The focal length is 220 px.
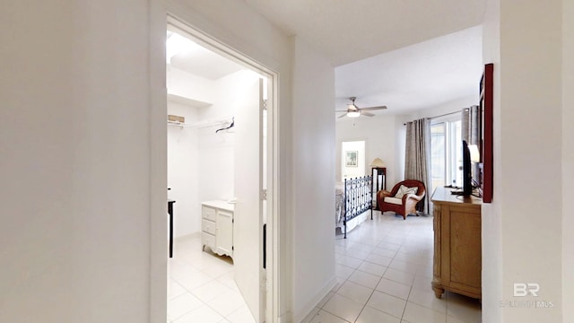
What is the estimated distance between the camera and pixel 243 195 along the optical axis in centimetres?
221

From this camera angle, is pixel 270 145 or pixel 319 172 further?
pixel 319 172

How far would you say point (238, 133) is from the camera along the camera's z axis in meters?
2.36

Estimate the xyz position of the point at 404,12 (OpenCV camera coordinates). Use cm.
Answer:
(86, -109, 162)

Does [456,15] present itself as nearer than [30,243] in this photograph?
No

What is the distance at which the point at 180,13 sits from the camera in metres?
1.15

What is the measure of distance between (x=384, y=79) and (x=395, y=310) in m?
3.15

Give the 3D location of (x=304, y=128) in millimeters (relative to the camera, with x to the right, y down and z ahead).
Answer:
(162, -304, 2055)

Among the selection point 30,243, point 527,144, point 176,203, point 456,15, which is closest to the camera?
point 30,243

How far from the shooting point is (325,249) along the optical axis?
7.81ft

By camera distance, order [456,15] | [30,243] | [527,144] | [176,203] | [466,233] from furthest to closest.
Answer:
[176,203] > [466,233] > [456,15] > [527,144] > [30,243]

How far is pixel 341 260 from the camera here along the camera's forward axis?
3.15 metres

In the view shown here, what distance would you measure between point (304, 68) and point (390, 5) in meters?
0.79

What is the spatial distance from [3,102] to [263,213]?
5.09ft

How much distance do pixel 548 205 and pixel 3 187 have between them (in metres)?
2.01

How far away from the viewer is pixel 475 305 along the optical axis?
7.00 ft

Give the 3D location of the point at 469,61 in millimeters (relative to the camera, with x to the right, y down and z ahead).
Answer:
(2359, -1292, 2861)

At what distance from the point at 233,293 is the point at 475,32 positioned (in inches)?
142

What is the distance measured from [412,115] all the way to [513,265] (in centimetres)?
586

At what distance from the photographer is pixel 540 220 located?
94cm

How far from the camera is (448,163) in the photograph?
5.25 m

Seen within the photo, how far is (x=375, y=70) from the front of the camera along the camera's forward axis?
10.5 feet

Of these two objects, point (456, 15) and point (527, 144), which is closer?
point (527, 144)
